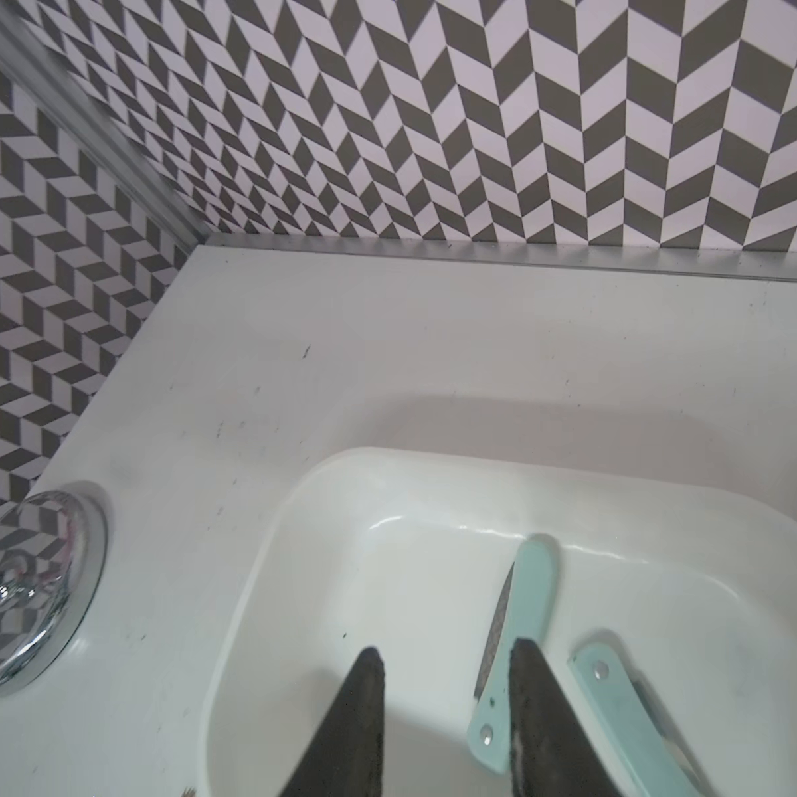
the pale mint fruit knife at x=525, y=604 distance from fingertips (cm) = 14.9
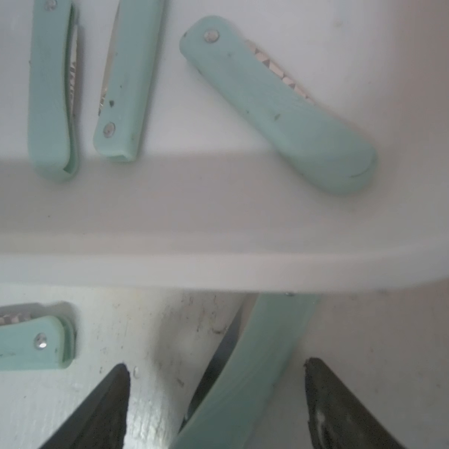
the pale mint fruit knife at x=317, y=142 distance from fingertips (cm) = 9.3
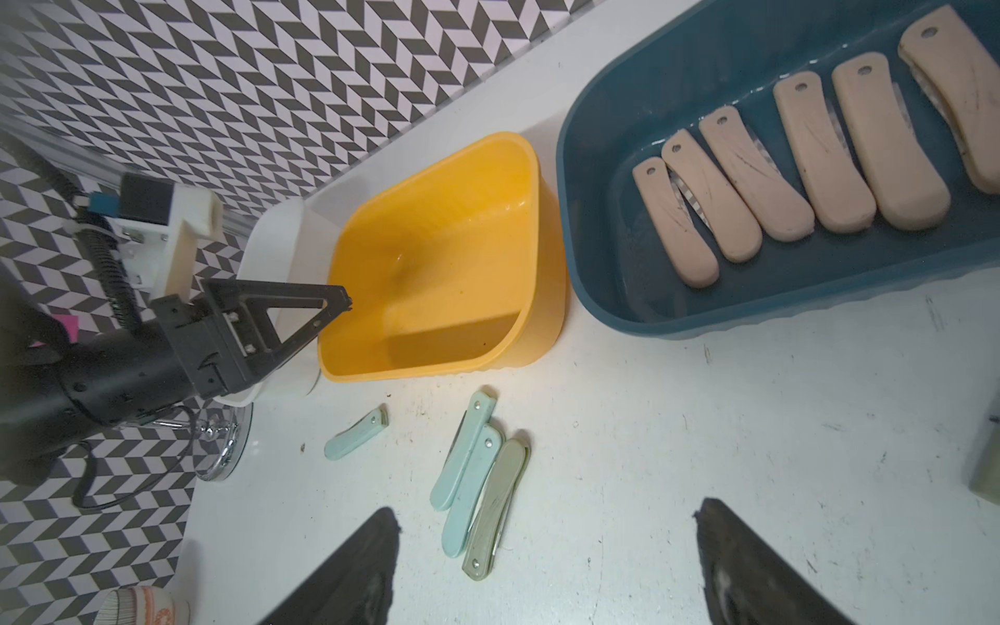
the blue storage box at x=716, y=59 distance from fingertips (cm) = 26.6
